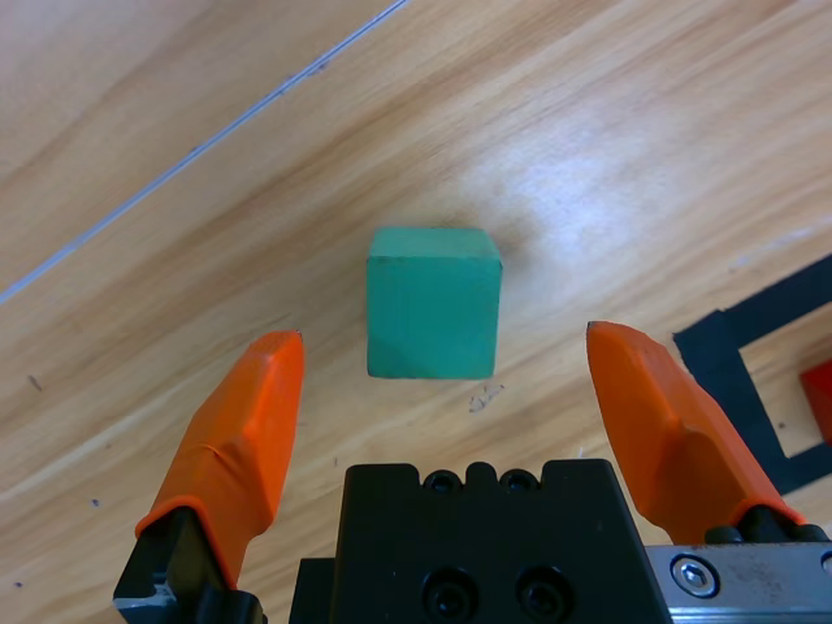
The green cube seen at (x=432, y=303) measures 3.9 cm across.
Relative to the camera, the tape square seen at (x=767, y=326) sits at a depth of 20.0 cm.
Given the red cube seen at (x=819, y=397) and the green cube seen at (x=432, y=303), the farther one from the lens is the red cube.
